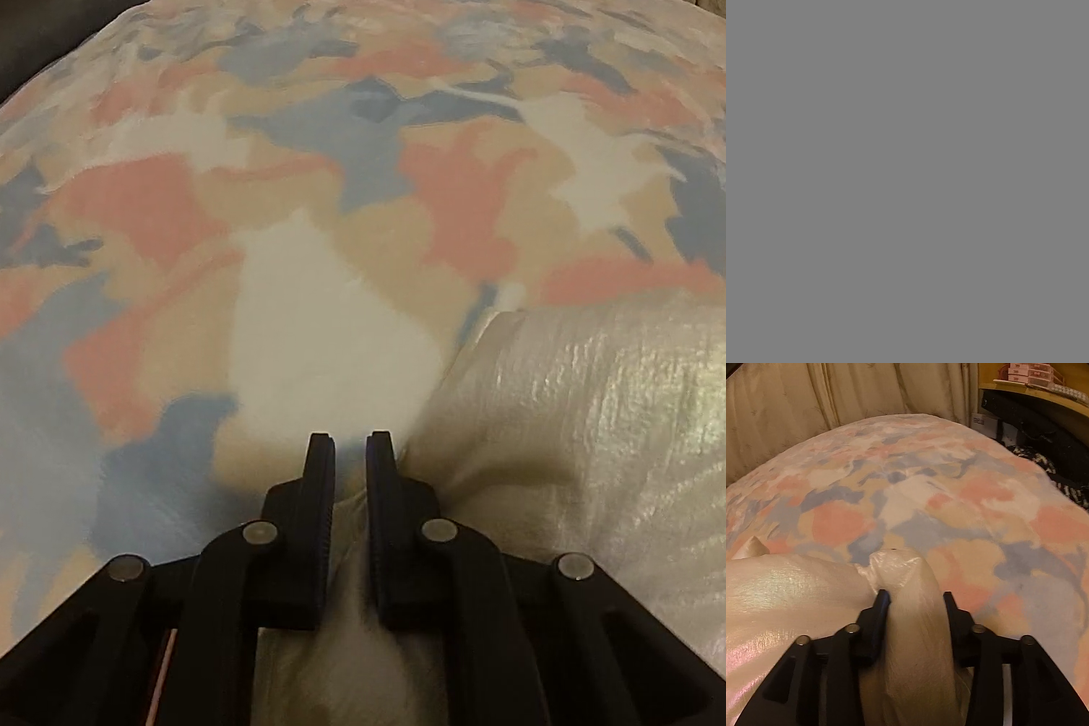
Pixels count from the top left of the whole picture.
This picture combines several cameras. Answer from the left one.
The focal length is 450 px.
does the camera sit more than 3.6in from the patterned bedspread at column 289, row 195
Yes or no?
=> Yes
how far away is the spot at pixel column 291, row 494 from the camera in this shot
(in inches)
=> 3.7in
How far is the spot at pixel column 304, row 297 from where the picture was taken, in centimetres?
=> 19.2cm
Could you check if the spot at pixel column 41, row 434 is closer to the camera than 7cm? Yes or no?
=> No
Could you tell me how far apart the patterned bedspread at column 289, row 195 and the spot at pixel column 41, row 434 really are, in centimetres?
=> 17.6cm
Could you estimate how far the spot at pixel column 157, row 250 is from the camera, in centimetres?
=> 21.0cm
